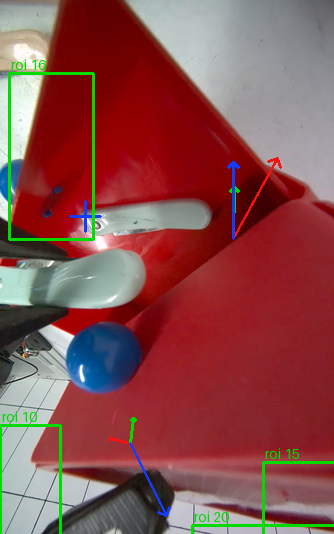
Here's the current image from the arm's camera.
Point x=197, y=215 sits 14.0 cm from the camera.
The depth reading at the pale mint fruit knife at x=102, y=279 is 7.9 cm.
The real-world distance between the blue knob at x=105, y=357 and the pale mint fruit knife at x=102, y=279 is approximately 3.1 cm.
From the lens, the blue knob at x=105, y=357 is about 7.2 cm away.
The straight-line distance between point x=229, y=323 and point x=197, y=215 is 10.1 cm.
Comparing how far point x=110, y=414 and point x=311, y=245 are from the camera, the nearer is point x=311, y=245.
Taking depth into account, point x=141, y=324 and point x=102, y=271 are 3.4 cm apart.
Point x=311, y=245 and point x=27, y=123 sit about 26.0 cm from each other.
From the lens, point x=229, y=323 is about 5.8 cm away.
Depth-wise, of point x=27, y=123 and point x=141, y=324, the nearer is point x=141, y=324.
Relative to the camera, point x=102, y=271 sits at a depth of 8.0 cm.
